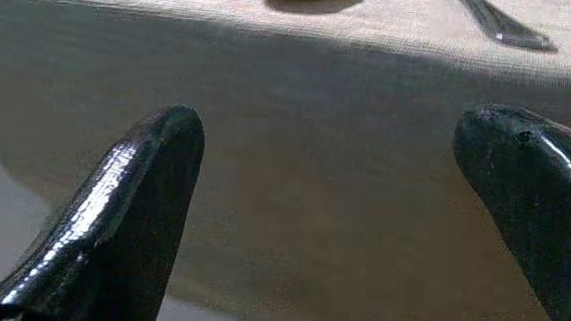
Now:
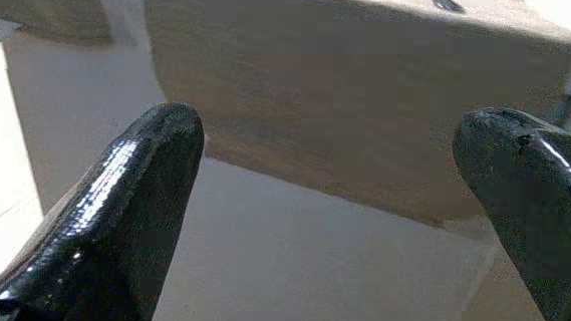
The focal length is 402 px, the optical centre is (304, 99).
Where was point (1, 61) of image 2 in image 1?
out of view
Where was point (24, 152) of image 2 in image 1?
out of view
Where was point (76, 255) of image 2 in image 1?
on the gripper
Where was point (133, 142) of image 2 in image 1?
on the gripper
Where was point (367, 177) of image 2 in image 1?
out of view
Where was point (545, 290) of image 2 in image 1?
on the gripper
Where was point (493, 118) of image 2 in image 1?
on the gripper
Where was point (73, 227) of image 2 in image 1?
on the gripper
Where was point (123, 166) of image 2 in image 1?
on the gripper
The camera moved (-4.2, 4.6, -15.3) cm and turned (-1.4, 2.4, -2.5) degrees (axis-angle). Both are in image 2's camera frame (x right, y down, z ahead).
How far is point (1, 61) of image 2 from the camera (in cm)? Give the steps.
Same point in image 1: out of view, so can't triangulate
Depth by eye: about 40.6 cm
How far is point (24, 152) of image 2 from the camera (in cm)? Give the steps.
Same point in image 1: out of view, so can't triangulate
Depth by eye: about 47.6 cm
